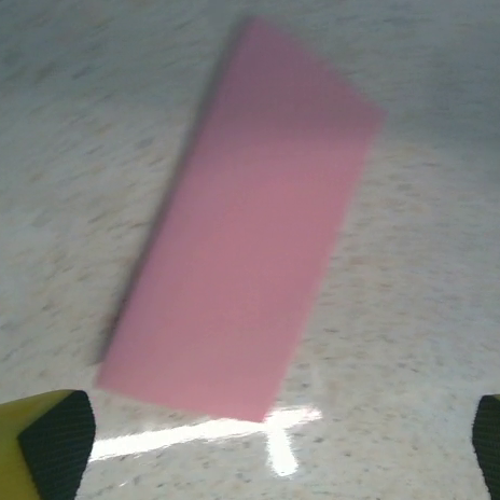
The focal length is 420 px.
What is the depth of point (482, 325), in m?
0.297
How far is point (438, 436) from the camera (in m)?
0.289
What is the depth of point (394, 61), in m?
0.249
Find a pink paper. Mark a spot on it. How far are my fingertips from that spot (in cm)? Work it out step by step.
Where the fingertips would meet: at (282, 412), depth: about 9.3 cm
Pink paper: at (213, 320), depth: about 21.8 cm
Ahead = object depth - fingertip depth = 21.8 - 9.3 = 12.5 cm
Right of the fingertips: about -3.4 cm
Down from the fingertips: about -0.2 cm
Straight-line distance = sqrt(ahead^2 + right^2 + down^2) = sqrt(12.5^2 + (-3.4)^2 + (-0.2)^2) = 13.0 cm
